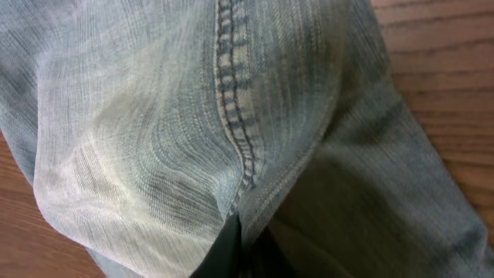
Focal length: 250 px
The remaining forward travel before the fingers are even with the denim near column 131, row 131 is 6.4 cm.
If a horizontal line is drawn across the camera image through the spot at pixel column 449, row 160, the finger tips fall below it.
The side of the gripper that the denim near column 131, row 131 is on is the left.
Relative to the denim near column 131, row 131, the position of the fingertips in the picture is lower.
